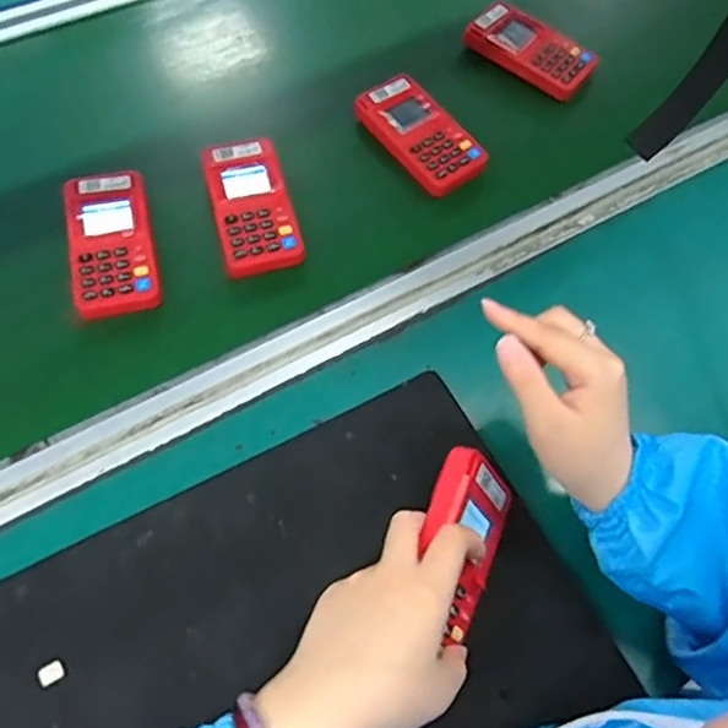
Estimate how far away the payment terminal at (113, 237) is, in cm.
53.8
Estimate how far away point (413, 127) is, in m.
0.60
